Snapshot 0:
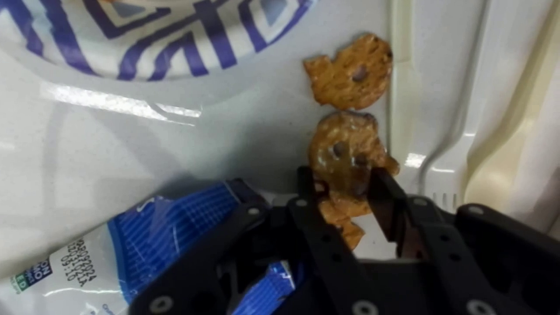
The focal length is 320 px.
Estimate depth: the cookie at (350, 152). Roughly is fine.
around 16 centimeters
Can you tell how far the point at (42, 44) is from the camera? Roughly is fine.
around 10 centimeters
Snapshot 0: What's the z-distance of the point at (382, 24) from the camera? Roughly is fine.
around 15 centimeters
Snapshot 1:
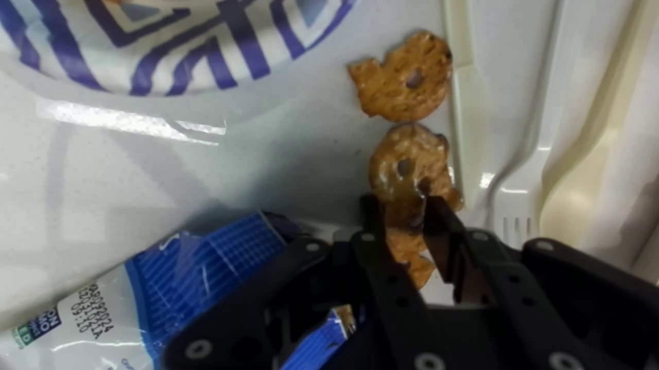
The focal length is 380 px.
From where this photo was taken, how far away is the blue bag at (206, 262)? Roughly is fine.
around 12 centimeters
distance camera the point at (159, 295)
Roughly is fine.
around 14 centimeters
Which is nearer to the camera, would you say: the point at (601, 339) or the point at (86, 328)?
the point at (601, 339)
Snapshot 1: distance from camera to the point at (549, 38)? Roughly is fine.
around 16 centimeters
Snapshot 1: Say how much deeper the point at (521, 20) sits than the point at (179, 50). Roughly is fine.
around 5 centimeters
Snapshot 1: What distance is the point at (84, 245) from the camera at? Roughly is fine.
around 16 centimeters
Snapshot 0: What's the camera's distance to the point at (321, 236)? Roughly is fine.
around 10 centimeters
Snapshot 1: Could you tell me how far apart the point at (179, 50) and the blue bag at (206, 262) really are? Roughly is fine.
around 7 centimeters
